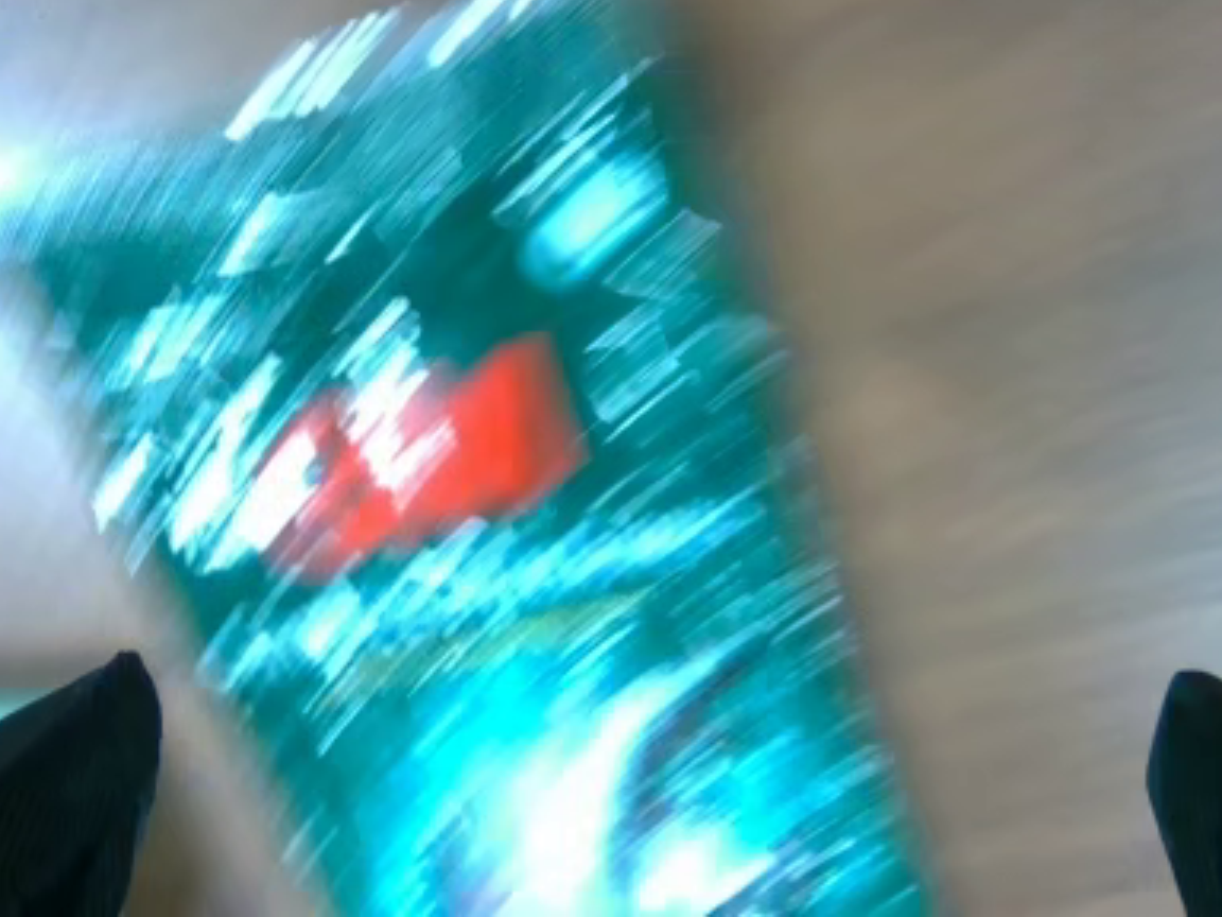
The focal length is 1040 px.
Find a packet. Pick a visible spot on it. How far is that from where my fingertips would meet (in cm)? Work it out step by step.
Where the fingertips would meet: pixel (653, 719), depth: about 9.5 cm
Packet: pixel (415, 339), depth: about 20.0 cm
Ahead = object depth - fingertip depth = 20.0 - 9.5 = 10.5 cm
Right of the fingertips: about -4.6 cm
Down from the fingertips: about -3.5 cm
Straight-line distance = sqrt(ahead^2 + right^2 + down^2) = sqrt(10.5^2 + (-4.6)^2 + (-3.5)^2) = 12.0 cm
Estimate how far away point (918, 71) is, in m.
0.199
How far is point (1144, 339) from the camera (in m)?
0.208
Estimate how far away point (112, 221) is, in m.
0.207
